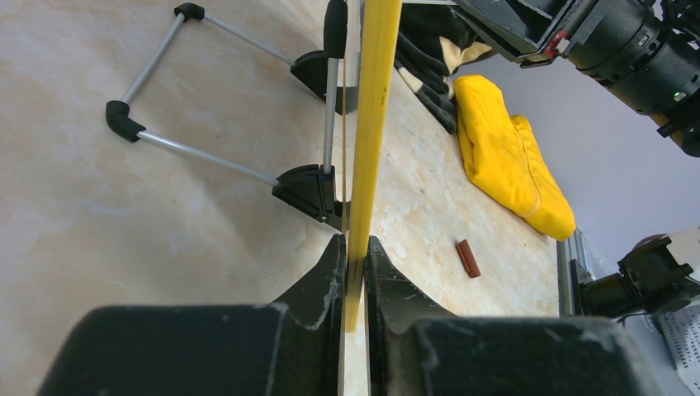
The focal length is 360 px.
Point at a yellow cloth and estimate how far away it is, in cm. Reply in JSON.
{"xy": [506, 169], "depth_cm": 55.0}
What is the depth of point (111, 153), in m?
0.19
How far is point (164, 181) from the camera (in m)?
0.20
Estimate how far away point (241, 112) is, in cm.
26.8
